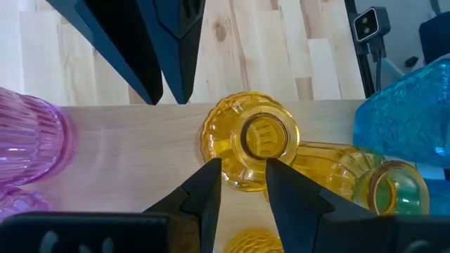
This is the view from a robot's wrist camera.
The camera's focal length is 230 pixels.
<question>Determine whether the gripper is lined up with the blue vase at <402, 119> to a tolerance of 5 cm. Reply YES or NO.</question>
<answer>NO.</answer>
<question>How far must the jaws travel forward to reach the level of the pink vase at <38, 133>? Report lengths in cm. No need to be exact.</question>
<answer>Roughly 3 cm.</answer>
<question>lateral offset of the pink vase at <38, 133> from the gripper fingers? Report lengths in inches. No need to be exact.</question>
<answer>5 in left.</answer>
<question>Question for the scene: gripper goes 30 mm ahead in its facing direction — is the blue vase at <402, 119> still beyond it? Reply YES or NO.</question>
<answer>YES.</answer>
